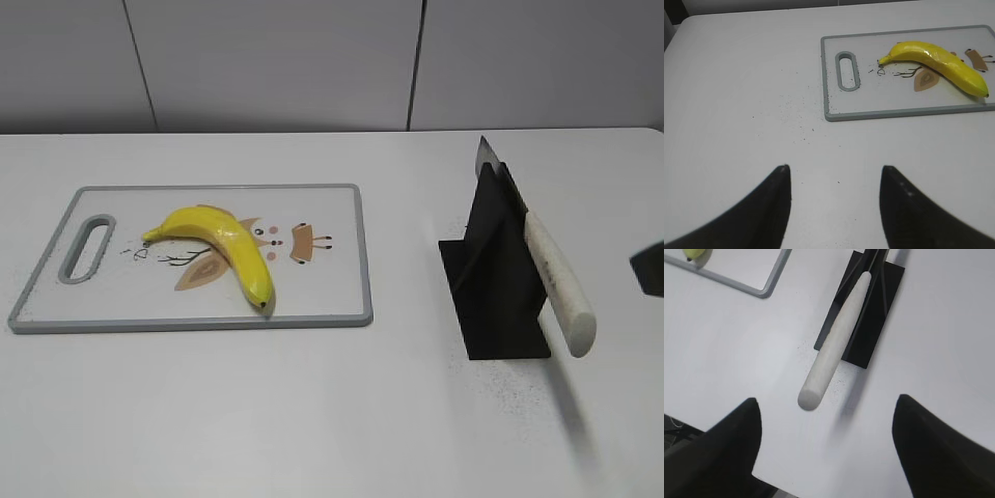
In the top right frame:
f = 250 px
For alignment with the board at 871,111, what lateral step should the arm take? (Unit: centimetres) 6 centimeters right
tool tip to the banana at 938,62, distance please
(Unit: centimetres) approximately 39 centimeters
